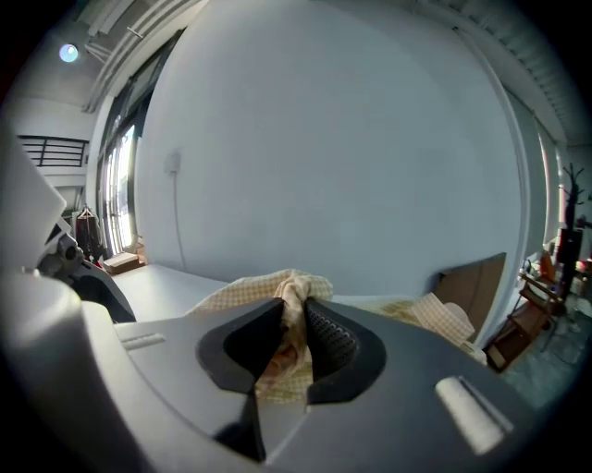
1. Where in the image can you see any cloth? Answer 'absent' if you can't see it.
(289, 294)
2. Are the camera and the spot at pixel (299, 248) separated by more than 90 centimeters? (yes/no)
no
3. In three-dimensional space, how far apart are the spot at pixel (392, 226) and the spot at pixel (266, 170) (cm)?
about 43.8 centimeters
